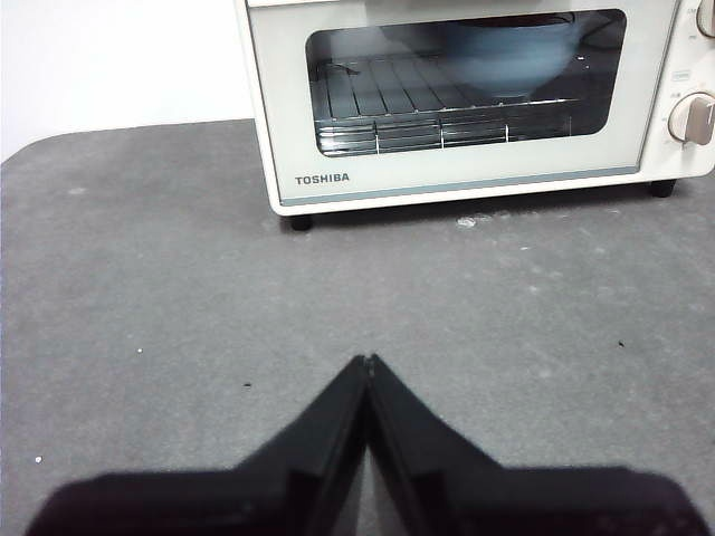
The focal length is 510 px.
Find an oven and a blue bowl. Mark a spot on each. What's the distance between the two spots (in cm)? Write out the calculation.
Oven: pixel (473, 117), depth ≈ 37.8 cm
Blue bowl: pixel (507, 61), depth ≈ 35.8 cm
Difference in the image plane ≈ 3.8 cm
Depth difference = 37.8 - 35.8 = 2.0 cm
Straight-line distance = sqrt(difference in the image plane^2 + depth difference^2) = sqrt(3.8^2 + 2.0^2) = 4.3 cm
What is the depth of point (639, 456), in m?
0.237
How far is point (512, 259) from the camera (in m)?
0.382
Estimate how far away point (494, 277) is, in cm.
36.3
